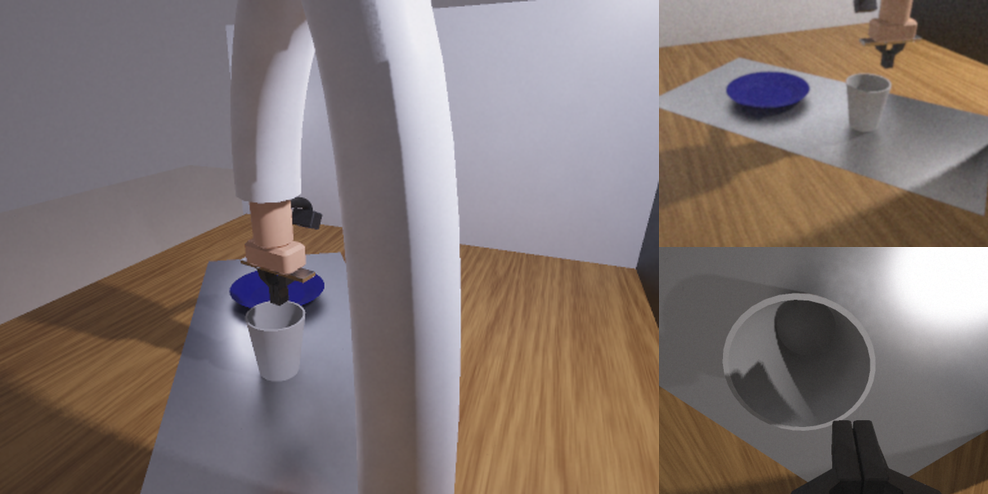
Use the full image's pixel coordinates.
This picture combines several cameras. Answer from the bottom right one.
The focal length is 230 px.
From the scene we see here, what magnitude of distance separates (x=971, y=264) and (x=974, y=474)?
26.7 centimetres

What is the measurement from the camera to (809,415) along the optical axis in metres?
0.151

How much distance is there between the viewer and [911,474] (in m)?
0.299

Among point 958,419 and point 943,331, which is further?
point 958,419

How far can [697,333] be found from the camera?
20.7 centimetres

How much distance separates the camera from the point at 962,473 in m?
0.302

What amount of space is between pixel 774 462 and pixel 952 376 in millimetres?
229

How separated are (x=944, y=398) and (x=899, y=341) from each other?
0.088m

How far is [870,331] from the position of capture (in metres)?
0.210

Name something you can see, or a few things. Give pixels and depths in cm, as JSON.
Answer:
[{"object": "cup", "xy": [799, 362], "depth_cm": 20.4}]

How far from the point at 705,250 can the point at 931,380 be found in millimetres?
236

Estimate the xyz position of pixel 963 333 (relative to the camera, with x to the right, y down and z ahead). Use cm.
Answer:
(13.1, -3.5, 21.4)

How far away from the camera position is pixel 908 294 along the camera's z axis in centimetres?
19.6

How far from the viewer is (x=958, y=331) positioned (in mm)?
213

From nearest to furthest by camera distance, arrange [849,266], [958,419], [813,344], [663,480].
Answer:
1. [849,266]
2. [813,344]
3. [958,419]
4. [663,480]

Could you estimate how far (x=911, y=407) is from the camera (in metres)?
0.250

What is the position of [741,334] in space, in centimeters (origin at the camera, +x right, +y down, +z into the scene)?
(-4.6, -2.0, 12.6)
